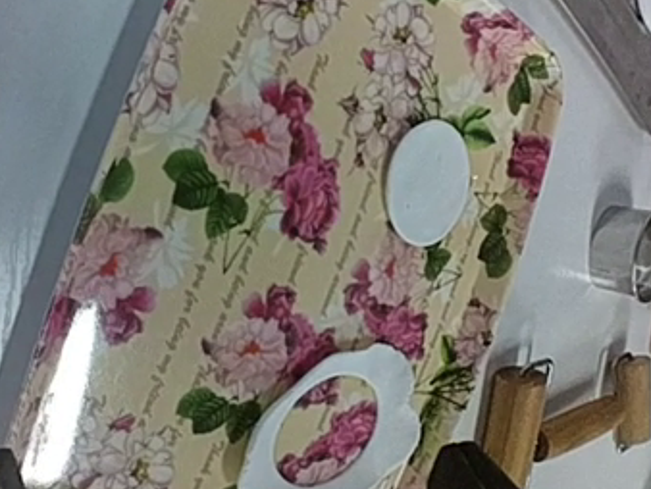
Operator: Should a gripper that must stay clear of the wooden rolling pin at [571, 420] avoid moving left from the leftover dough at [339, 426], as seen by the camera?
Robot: no
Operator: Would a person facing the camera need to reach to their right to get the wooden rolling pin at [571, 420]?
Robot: no
